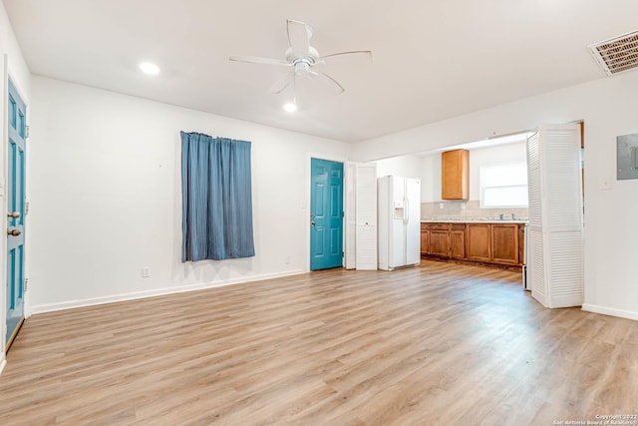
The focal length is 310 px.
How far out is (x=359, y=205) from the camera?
20.0 feet

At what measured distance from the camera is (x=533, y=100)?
12.6ft

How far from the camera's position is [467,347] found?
2.42m

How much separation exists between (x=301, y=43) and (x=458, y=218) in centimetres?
604

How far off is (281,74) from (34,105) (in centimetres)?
266

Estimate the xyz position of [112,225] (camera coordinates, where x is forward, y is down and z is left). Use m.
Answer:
(3.73, 0.16, 2.48)

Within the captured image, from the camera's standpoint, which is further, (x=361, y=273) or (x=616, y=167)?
(x=361, y=273)

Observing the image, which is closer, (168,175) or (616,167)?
(616,167)

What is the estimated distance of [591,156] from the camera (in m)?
3.37

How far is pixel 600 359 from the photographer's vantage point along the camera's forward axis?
2.22m

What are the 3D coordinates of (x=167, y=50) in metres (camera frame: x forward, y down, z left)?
(2.82, -1.47, 1.37)

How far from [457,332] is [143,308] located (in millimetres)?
3245

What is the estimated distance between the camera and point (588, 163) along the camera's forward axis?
11.1ft

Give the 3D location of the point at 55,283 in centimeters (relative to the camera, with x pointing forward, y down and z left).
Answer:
(339, 77, 287)

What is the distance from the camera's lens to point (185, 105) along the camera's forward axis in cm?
421

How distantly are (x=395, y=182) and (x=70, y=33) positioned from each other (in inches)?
198

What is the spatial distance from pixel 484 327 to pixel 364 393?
1.64 m

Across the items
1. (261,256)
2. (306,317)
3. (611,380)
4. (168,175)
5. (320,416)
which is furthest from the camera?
(261,256)

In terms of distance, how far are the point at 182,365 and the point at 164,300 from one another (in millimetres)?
1874

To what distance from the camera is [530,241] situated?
405cm

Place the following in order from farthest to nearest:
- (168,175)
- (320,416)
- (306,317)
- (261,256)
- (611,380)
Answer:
(261,256) → (168,175) → (306,317) → (611,380) → (320,416)

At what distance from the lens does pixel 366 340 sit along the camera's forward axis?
2.56 meters

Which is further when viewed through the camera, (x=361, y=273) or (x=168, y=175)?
(x=361, y=273)
